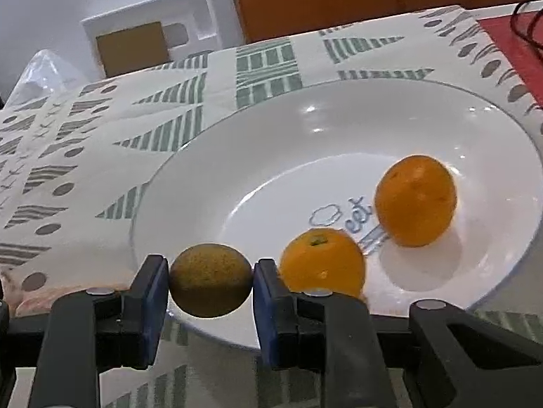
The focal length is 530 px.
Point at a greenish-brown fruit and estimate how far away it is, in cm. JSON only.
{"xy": [210, 281], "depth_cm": 12.7}
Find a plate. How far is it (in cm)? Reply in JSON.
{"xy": [340, 129], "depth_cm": 31.7}
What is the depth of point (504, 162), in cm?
23.1
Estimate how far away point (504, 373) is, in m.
0.061
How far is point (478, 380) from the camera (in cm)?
6.1
